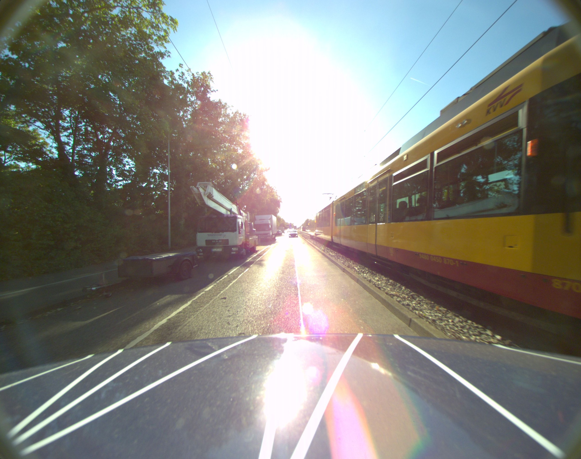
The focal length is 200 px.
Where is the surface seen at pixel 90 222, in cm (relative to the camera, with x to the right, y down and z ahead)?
(-897, -43, 910)

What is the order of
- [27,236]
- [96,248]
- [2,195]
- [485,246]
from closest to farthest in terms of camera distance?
[485,246]
[2,195]
[27,236]
[96,248]

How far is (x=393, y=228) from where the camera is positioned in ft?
17.6

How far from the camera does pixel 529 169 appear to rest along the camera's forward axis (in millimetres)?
2155

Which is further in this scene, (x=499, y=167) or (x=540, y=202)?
(x=499, y=167)

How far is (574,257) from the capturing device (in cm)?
194

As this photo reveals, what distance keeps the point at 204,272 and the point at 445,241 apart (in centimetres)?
803

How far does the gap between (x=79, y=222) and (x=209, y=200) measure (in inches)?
206

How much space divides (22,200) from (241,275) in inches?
306

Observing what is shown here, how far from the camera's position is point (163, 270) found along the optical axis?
19.6 ft

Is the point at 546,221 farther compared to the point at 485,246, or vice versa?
the point at 485,246

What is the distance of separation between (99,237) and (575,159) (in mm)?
14051

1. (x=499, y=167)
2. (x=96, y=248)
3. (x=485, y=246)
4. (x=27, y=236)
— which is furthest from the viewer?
(x=96, y=248)

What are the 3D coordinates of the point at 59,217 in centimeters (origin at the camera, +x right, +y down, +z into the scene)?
(-891, -56, 782)

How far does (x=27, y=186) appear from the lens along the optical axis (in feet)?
24.2

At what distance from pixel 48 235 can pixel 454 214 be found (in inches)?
544

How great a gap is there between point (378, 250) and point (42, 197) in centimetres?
1179

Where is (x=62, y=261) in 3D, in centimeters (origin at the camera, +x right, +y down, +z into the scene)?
(-852, 112, 760)

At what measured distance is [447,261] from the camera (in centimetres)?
346

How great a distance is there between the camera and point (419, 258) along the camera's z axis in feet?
13.8

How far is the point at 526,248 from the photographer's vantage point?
2.30 metres

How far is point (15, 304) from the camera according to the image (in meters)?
4.65

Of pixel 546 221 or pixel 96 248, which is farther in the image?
pixel 96 248
